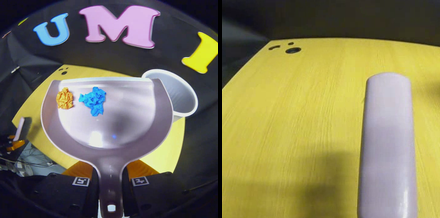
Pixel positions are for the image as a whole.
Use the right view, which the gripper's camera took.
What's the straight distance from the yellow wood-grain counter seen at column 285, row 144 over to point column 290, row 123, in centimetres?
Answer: About 5.9 centimetres apart.
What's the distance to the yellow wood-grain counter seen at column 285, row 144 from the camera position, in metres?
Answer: It's roughly 0.342 metres from the lens.
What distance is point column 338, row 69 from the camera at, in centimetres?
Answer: The depth is 54.6 centimetres.
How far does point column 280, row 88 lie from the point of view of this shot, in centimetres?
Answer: About 48.7 centimetres.
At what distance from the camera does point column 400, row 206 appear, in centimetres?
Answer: About 8.9 centimetres from the camera.
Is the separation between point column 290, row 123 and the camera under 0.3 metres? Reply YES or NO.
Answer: NO.
